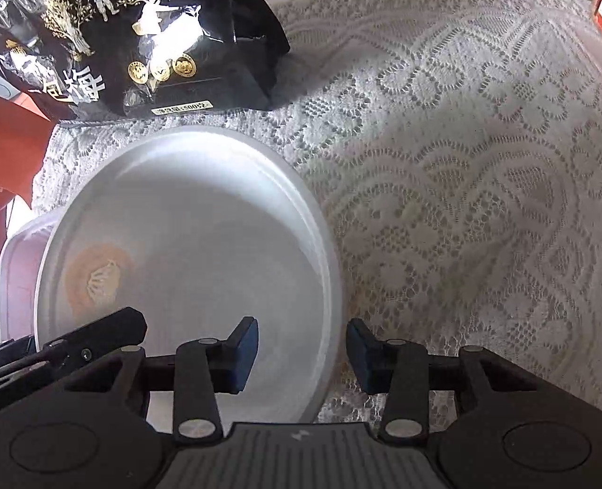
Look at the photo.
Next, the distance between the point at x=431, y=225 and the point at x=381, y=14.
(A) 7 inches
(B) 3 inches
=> A
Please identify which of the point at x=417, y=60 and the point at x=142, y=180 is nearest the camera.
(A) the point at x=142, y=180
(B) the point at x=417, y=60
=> A
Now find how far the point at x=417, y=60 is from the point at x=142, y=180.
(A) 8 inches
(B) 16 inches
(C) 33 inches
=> A
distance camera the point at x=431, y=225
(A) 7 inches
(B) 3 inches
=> A
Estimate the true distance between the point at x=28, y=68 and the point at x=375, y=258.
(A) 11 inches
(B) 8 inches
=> A
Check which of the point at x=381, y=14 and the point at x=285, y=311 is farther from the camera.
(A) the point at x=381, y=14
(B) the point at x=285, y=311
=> A
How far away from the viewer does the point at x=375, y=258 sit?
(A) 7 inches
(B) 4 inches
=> A
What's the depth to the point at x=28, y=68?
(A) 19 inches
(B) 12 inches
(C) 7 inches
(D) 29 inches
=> C
